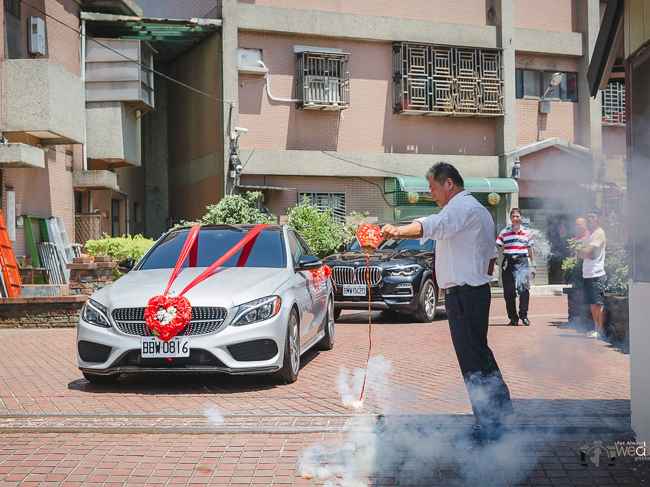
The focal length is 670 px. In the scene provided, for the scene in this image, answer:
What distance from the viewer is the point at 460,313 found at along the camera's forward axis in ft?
15.8

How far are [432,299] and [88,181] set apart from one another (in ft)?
35.7

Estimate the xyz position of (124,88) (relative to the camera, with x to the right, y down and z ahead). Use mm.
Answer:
(-5753, -4450, 19143)

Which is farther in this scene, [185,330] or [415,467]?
[185,330]

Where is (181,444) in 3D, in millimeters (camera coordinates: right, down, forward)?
(-1041, 1459, 4848)

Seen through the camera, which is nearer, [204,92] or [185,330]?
[185,330]

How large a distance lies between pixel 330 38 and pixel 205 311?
16.5 metres

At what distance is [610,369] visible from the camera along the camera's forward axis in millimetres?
7479

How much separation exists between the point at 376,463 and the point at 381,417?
43.8 inches

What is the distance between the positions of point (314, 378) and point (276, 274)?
3.91 feet

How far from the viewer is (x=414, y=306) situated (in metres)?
12.2

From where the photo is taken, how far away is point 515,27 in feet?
76.4

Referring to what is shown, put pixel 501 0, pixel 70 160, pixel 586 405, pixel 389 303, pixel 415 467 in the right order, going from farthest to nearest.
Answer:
pixel 501 0 → pixel 70 160 → pixel 389 303 → pixel 586 405 → pixel 415 467

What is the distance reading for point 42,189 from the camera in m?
17.0

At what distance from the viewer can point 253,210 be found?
18.4m

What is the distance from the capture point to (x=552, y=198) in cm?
2440

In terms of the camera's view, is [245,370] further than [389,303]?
No

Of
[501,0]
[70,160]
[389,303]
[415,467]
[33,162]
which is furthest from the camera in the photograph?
[501,0]

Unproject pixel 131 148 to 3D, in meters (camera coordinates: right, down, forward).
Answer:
(-5.84, -2.86, 20.11)

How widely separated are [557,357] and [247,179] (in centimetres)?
1381

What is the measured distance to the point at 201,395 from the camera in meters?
6.43

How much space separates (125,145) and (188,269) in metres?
13.4

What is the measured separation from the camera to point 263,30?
67.2ft
